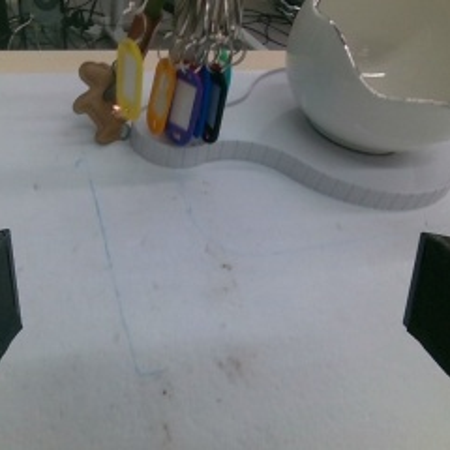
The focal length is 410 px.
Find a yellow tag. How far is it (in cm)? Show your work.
Pixel: (130, 55)
Opposite edges: (129, 40), (129, 119)
Apparent span = 119 − 40 = 79 px
Actual span ≈ 5.0 cm
Distance from the camera = focal length × actual span / apparent span = 410 × 5.0 / 79 = 25.9 cm
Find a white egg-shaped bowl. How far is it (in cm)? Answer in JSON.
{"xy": [400, 64], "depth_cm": 31.0}
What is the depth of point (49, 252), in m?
0.212
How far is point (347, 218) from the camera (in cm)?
26.0
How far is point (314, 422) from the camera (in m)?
0.170
